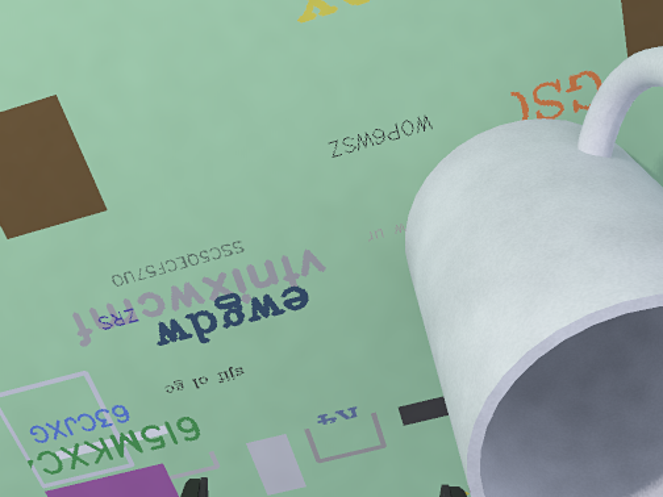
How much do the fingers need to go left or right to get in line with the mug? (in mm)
51 mm to the right.
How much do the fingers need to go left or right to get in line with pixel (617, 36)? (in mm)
93 mm to the right.
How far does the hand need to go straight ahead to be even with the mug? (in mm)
51 mm.
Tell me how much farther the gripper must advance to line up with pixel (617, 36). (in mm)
143 mm.
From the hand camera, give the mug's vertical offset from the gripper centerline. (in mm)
17 mm up.
